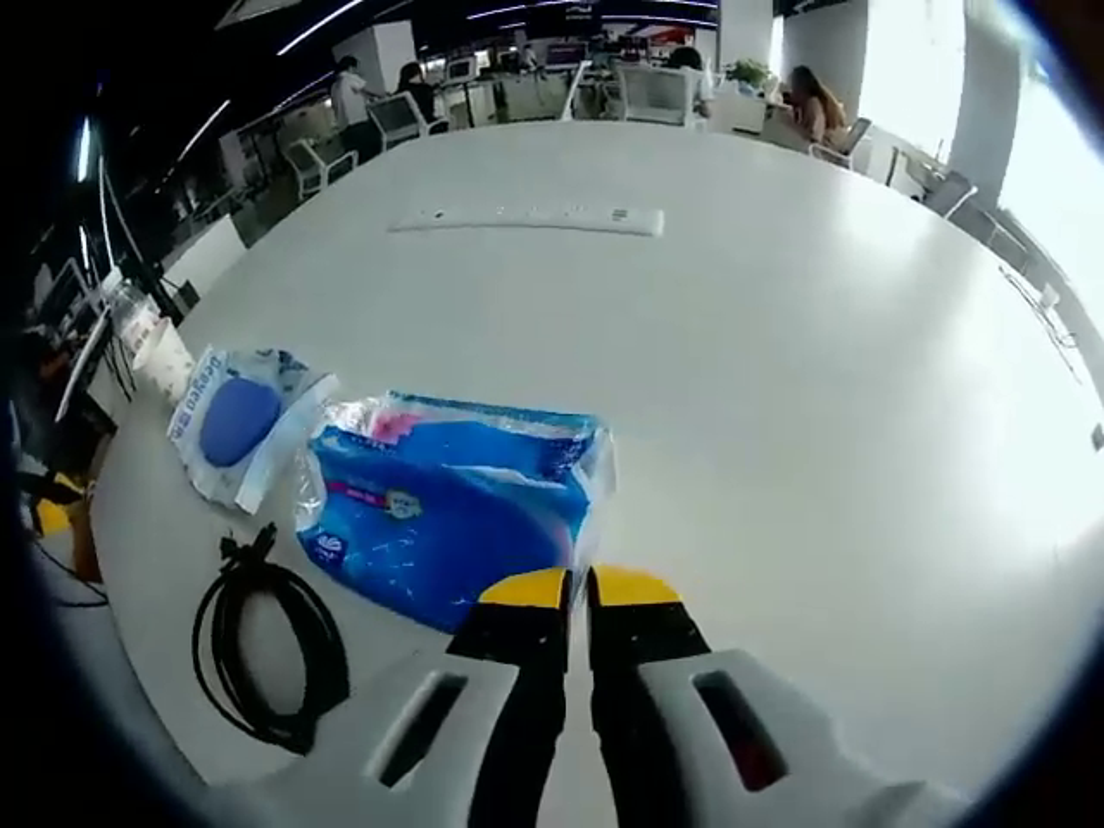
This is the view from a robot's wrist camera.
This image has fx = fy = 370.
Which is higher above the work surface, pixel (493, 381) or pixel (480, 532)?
Pixel (480, 532) is higher.
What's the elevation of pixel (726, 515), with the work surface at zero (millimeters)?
It's 0 mm up.
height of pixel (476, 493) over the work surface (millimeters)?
Its height is 38 mm.
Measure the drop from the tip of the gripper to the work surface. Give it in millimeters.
The drop is 16 mm.
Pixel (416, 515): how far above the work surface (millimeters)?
It's 31 mm up.
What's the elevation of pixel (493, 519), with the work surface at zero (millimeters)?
It's 32 mm up.
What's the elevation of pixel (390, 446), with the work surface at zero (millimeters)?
It's 40 mm up.
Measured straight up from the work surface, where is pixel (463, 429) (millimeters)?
It's 33 mm up.
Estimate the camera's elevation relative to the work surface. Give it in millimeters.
It's 152 mm up.
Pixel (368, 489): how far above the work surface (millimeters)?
Its height is 33 mm.
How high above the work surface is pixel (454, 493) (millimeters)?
Its height is 37 mm.
